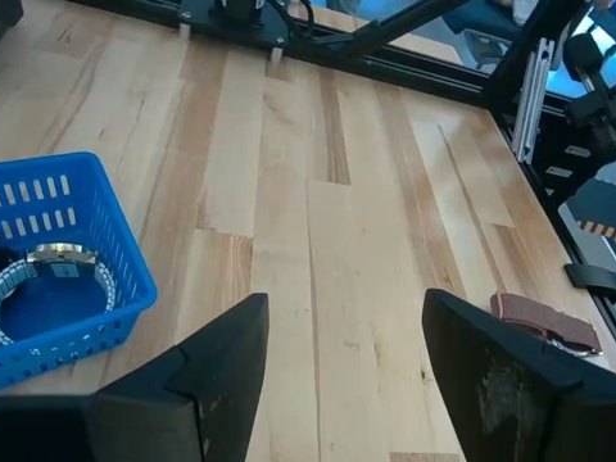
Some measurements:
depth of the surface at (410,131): 0.482 m
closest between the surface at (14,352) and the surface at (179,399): The surface at (179,399)
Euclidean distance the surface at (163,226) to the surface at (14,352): 0.141 m
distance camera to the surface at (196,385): 0.060 m
